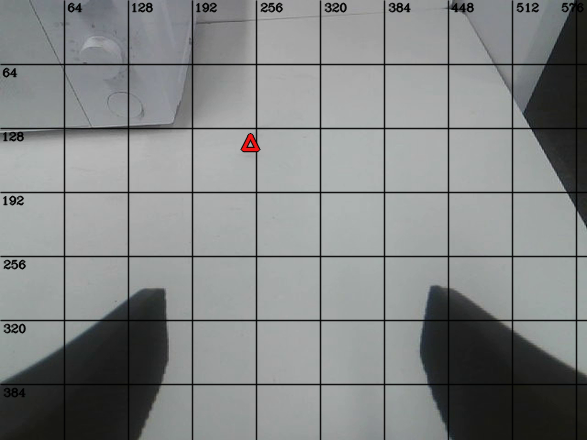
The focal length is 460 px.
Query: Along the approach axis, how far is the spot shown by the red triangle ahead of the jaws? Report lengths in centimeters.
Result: The spot shown by the red triangle is 41.3cm ahead.
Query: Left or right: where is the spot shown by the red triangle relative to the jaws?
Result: From what I can see, left.
